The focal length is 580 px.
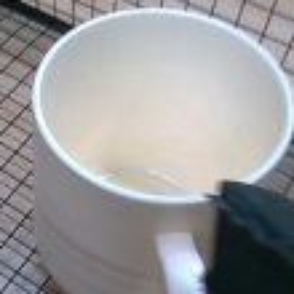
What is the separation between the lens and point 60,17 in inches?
13.93

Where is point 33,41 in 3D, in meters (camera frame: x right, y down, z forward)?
(-0.066, -0.061, 0.334)

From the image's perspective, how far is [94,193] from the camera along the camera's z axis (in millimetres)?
168

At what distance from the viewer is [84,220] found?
179 millimetres

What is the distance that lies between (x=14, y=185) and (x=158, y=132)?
75mm

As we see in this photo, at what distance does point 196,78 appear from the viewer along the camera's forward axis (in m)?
0.229

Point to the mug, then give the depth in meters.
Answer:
[156,156], 0.255 meters

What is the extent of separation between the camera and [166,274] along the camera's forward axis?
16.6cm

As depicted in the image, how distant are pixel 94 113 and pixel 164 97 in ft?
0.092

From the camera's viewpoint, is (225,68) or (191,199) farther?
(225,68)

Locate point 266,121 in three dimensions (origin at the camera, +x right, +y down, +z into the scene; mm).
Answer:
(38, -8, 206)

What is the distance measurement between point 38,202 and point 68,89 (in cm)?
4.4

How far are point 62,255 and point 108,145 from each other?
0.207 ft

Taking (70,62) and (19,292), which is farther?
(19,292)

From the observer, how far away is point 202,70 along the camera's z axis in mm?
226

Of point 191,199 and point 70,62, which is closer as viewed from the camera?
point 191,199

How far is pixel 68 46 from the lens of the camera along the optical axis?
0.668 ft

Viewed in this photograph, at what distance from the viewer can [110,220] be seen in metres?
0.173
